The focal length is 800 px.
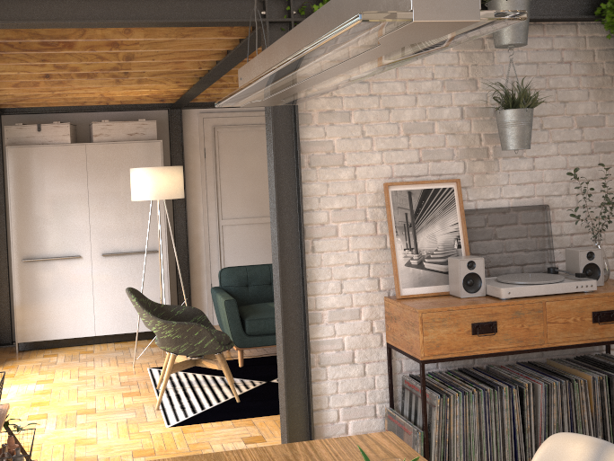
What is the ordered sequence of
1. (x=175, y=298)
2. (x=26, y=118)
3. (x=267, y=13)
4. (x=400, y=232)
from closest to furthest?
(x=267, y=13) → (x=400, y=232) → (x=26, y=118) → (x=175, y=298)

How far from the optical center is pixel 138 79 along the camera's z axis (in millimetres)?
6296

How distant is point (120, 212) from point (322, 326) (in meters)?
4.26

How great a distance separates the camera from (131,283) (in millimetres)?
7862

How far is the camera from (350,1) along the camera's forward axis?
140cm

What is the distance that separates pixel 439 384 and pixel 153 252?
451cm

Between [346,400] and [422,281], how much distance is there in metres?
0.71

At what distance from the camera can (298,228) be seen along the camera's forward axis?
394cm

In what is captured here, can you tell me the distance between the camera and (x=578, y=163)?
438cm

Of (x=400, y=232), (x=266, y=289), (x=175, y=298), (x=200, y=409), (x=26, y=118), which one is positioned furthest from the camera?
(x=175, y=298)

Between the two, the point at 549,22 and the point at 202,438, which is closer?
the point at 549,22

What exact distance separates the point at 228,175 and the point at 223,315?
89.1 inches

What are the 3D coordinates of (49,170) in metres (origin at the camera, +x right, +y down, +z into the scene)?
(-2.50, -0.58, 7.58)

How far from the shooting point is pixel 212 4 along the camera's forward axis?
376 centimetres

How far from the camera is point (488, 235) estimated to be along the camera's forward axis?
4.24 metres

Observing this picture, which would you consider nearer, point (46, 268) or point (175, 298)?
point (46, 268)

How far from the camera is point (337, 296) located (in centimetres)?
406

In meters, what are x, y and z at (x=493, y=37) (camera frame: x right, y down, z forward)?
(0.95, -0.98, 4.05)

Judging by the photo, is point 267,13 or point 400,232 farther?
point 400,232

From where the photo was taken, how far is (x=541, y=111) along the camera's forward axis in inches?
170

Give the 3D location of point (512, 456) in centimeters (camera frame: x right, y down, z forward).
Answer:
(95, 105, 387)

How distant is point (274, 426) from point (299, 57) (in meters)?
4.03

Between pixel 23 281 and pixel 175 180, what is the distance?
2061mm
